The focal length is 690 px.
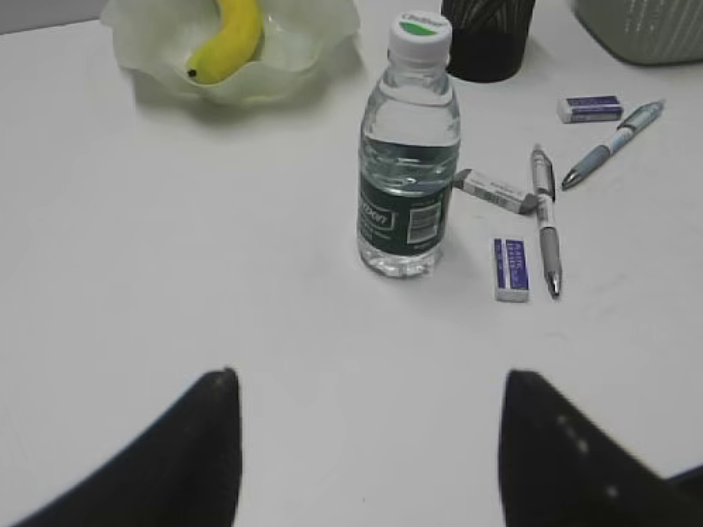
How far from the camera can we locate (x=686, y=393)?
0.402 meters

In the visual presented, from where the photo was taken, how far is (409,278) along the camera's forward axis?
45.4 cm

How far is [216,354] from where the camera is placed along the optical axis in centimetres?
41.5

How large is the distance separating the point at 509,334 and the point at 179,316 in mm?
203

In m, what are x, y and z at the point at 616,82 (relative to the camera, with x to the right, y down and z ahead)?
(0.230, -0.158, 0.599)

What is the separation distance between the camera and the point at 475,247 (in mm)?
472

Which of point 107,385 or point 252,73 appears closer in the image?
point 107,385

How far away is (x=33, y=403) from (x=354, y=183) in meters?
0.255

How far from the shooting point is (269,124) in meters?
0.556

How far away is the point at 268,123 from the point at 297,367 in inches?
9.12

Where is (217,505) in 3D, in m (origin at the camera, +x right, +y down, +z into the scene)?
(-0.020, 0.036, 0.105)

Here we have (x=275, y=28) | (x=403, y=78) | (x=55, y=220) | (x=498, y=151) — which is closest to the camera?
(x=403, y=78)

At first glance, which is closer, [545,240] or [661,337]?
[661,337]

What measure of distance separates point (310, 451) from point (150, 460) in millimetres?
298

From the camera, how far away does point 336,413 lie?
1.282 ft

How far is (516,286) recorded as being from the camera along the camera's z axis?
0.439 meters

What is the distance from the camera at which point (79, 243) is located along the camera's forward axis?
1.545ft

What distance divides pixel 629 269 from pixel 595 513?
414 mm

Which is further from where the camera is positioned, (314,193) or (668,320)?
(314,193)

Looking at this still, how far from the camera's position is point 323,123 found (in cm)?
55.9

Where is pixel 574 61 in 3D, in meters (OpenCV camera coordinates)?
(0.201, -0.182, 0.620)

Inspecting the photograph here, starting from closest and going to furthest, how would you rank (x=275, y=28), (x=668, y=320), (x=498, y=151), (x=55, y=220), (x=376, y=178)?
(x=376, y=178), (x=668, y=320), (x=55, y=220), (x=498, y=151), (x=275, y=28)

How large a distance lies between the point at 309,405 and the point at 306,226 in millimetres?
139
